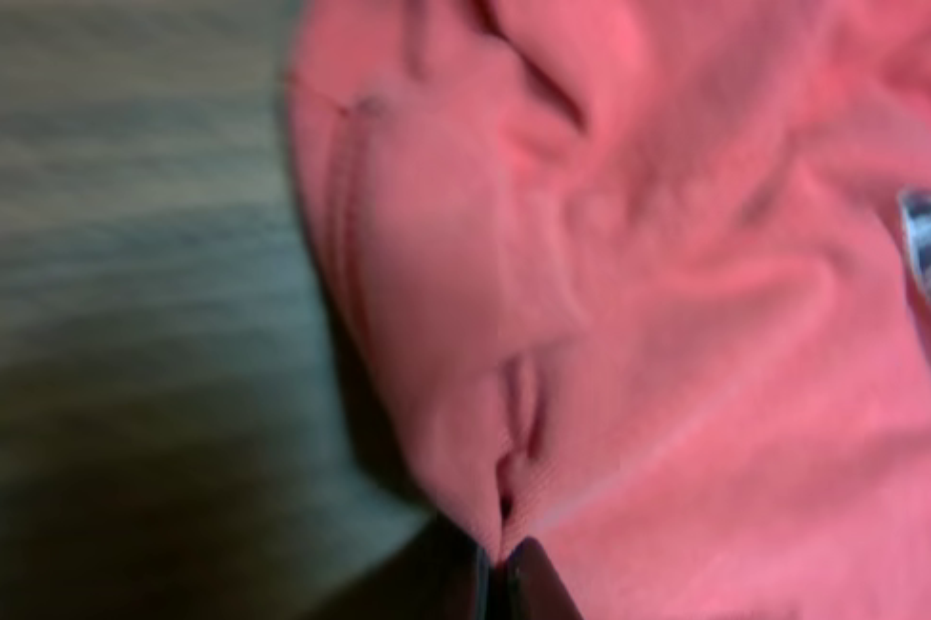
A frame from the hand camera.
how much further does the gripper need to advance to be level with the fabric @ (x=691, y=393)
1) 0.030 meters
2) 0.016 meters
1
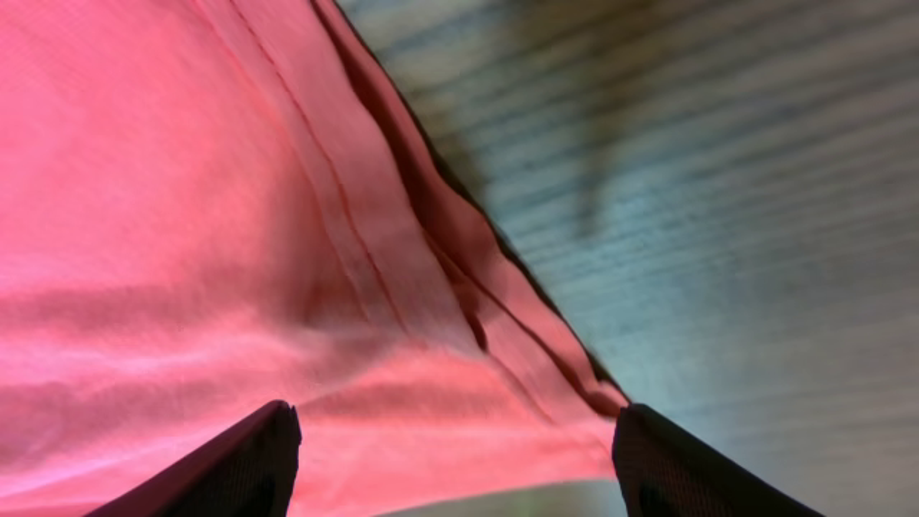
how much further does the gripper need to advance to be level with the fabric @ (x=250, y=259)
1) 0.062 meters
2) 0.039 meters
2
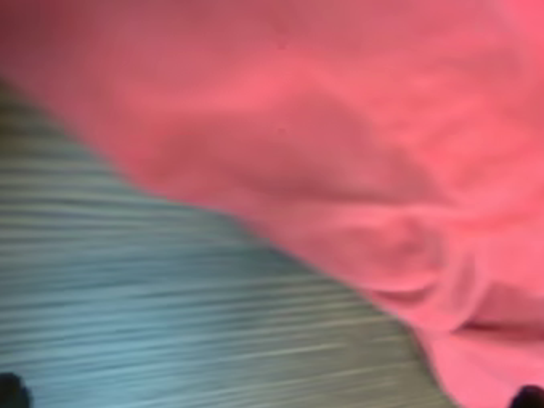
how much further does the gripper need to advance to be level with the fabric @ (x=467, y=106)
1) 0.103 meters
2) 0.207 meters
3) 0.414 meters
1
